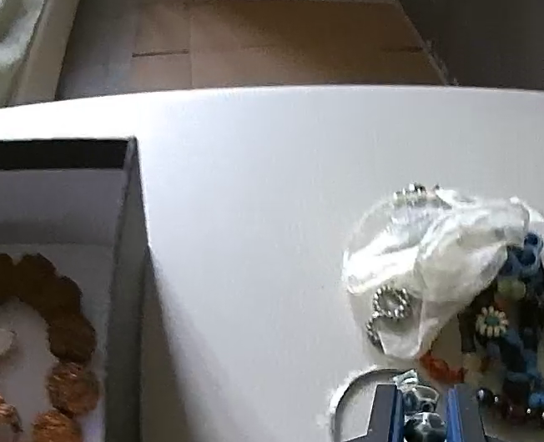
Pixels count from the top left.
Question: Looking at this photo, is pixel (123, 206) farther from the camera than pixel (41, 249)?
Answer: No

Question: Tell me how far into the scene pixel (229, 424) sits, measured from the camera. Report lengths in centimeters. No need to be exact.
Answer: The distance between the lens and pixel (229, 424) is 17 cm.

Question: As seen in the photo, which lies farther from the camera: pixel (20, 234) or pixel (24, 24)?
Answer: In this photo, of pixel (20, 234) and pixel (24, 24), the more distant one is pixel (24, 24).

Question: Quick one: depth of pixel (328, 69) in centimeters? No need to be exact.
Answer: Seen from the camera, pixel (328, 69) lies at a depth of 106 cm.

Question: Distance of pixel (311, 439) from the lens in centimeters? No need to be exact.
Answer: Relative to the camera, pixel (311, 439) sits at a depth of 17 cm.

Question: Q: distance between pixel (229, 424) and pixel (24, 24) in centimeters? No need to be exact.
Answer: The distance separating pixel (229, 424) and pixel (24, 24) is roughly 60 cm.

